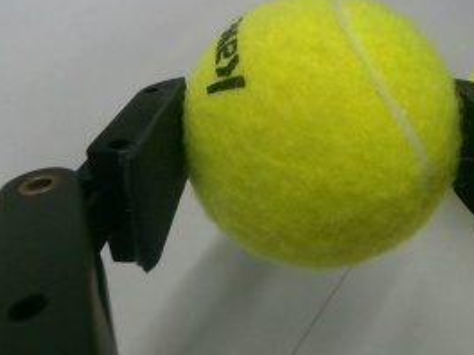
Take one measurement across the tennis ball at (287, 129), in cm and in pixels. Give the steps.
Real span ≈ 6.4 cm
Edges: (185, 129), (458, 129)
Apparent span = 458 - 185 = 273 px
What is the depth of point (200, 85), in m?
0.092
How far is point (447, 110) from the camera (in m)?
0.087
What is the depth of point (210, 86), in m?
0.089
